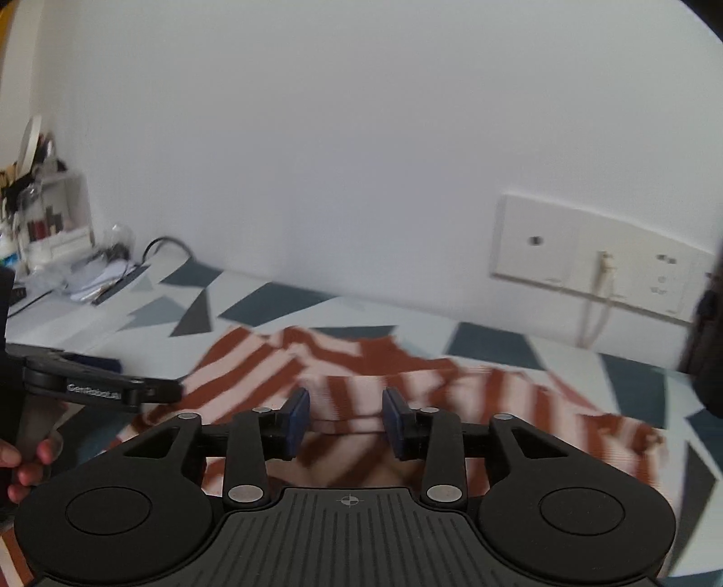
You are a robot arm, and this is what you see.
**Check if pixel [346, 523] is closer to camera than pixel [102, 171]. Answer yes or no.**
Yes

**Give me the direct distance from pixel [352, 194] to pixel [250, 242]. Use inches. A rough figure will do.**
7

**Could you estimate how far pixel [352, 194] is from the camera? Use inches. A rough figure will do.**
15

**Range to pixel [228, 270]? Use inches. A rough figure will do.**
20

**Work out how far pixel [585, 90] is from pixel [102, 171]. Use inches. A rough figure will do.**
35

